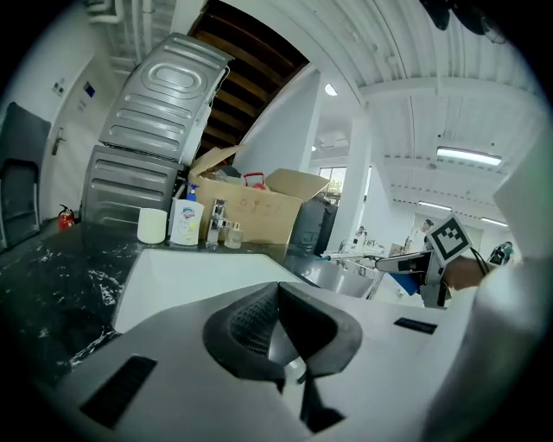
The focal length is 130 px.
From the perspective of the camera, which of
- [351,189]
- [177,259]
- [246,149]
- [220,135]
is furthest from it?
[246,149]

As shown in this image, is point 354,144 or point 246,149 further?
point 246,149

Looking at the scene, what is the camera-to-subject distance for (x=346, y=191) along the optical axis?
1.570 metres

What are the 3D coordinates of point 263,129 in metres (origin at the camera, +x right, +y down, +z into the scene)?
(-0.197, -1.346, 1.701)

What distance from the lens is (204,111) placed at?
64.5 cm

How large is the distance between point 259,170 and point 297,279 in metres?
1.437

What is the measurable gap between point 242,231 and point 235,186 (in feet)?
0.616

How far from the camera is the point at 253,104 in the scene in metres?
1.480

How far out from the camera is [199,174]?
0.461m

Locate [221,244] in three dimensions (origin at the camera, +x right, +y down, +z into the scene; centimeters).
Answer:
(-22.1, 9.6, 50.0)

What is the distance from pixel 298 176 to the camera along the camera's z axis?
3.226 ft

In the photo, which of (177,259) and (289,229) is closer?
(177,259)

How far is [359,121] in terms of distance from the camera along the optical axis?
1474mm

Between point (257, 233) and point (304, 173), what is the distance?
0.624 metres

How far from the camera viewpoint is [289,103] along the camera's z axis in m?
1.303

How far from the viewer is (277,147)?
1335 mm

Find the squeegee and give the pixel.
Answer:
(354, 256)

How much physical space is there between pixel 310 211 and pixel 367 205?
5.656m
